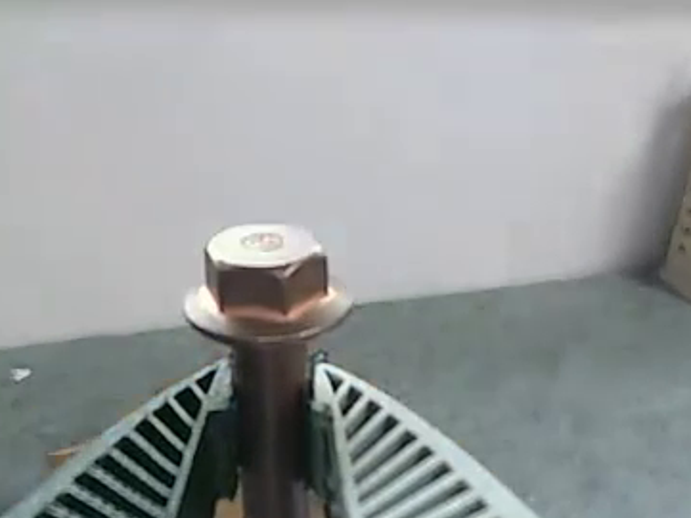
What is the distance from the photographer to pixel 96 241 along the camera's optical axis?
1.680 ft

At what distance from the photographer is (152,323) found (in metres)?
0.554

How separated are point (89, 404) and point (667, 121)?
0.465 meters

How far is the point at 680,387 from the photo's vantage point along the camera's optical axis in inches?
22.59

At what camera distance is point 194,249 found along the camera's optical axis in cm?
54.3

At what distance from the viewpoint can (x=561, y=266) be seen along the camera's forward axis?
0.689 meters

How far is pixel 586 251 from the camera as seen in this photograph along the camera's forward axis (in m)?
0.693

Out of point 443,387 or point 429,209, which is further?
point 429,209

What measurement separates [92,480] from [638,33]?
590 mm

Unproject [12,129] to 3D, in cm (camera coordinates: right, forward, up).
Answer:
(-18.2, 46.2, 7.1)

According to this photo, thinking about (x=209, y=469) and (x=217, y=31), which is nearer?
(x=209, y=469)

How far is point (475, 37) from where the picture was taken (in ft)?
1.839

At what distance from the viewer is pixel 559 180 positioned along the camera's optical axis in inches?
25.46

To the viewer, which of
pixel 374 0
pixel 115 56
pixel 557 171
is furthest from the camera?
pixel 557 171

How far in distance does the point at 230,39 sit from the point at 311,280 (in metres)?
0.396

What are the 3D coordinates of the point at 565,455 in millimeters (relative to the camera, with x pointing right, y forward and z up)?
(122, 493, -110)

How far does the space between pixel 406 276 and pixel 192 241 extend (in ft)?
0.548
